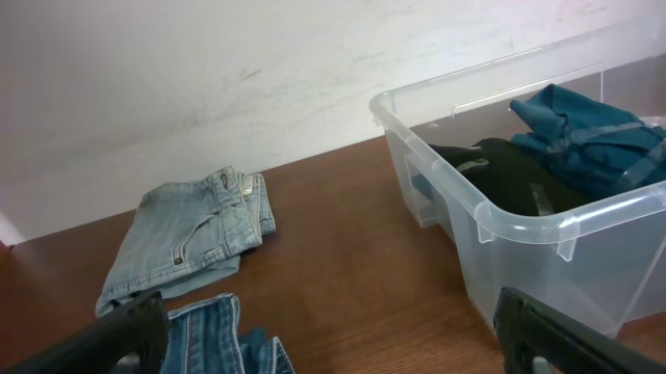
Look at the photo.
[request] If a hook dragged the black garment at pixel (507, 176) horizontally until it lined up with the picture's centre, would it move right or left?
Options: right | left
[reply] left
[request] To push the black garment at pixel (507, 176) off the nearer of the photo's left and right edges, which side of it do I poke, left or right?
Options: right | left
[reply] left
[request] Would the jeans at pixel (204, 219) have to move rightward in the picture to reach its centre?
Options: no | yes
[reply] yes
